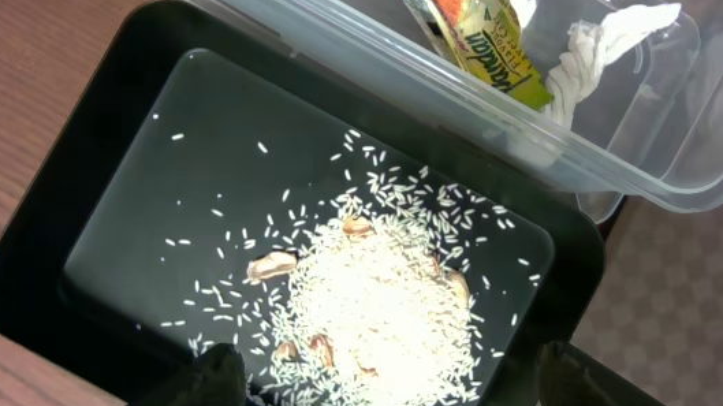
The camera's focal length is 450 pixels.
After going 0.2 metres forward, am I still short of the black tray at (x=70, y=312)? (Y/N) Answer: N.
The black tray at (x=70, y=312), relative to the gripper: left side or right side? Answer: Left.
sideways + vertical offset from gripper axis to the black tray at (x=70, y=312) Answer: Left 0.181 metres, down 0.092 metres.
